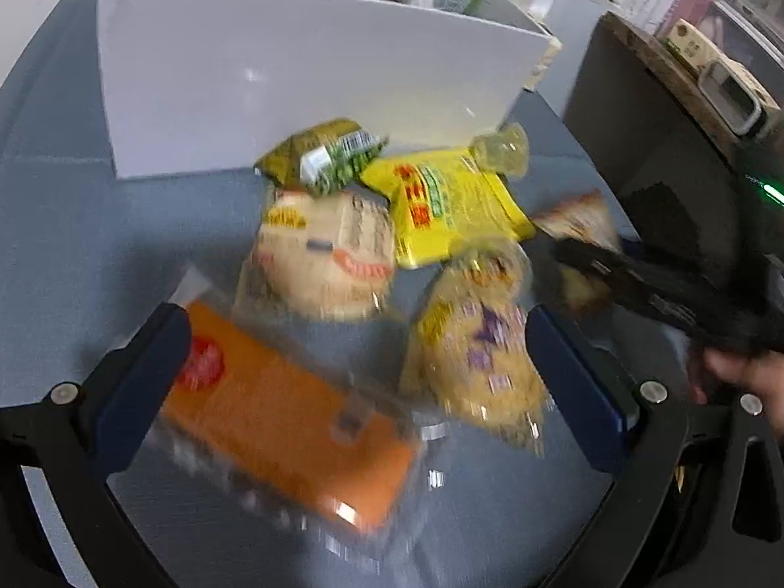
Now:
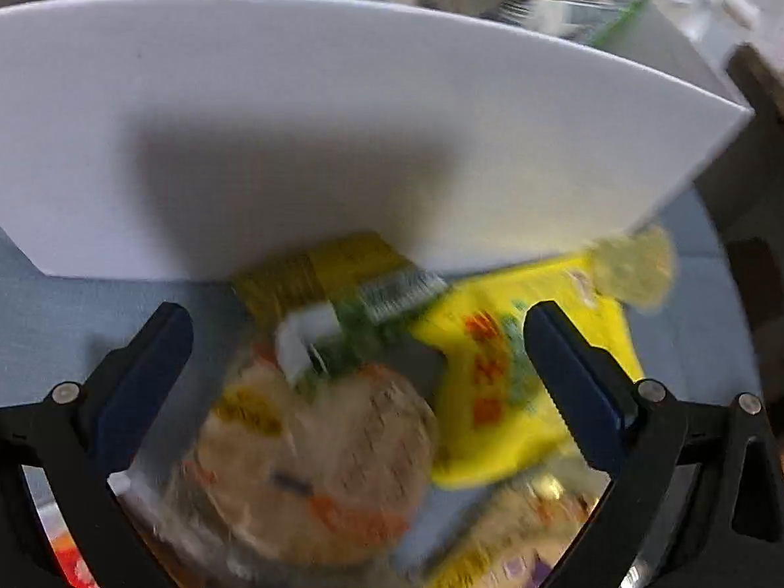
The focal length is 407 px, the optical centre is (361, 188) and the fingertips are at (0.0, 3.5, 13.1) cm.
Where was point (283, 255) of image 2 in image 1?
[291, 137]
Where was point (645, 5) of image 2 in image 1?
out of view
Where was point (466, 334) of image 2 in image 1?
[397, 176]
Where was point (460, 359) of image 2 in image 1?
[397, 189]
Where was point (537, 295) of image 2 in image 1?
[438, 162]
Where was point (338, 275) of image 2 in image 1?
[327, 135]
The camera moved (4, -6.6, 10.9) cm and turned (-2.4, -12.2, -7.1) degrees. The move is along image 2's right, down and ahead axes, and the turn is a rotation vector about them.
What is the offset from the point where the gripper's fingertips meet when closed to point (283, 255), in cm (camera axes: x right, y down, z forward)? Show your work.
Match in image 1: (291, 137)
Lens distortion: small
Corrected for the turn = (291, 137) rotated by (2.4, 12.2, 7.1) degrees = (386, 117)
Parallax in y = 117 − 255 = -138 px
Pixels from centre = 117 − 188 = -71 px
Depth = (focal length × move down − pixels from centre × move ahead) / parallax = (407 × (-6.6) − (-71) × 10.9) / (-138) = (-2686.2 − (-773.9)) / (-138) = -1912.3 / (-138) = 13.9 cm
Right of the camera = (x − centre x) × depth / focal length = (283 − 361) × 13.9 / 407 = -2.7 cm
Down from the camera = (y − centre y) × depth / focal length = (255 − 188) × 13.9 / 407 = 2.3 cm
Offset = (right, down, depth) − fingertips = (-2.7, 2.3, 13.9) − (0.0, 3.5, 13.1) = (-2.7, -1.2, 0.8) cm
Would the fingertips close on that exact spot? maybe
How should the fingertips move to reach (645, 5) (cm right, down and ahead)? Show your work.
Match in image 1: out of view, so can't triangulate
Depth by eye ≈ 16.0 cm
Right of the camera ≈ 15.0 cm
Down from the camera ≈ -9.7 cm
Offset = (right, down, depth) − fingertips = (15.0, -9.7, 16.0) − (0.0, 3.5, 13.1) = (15.0, -13.2, 2.9) cm
Would the fingertips close on that exact spot? no
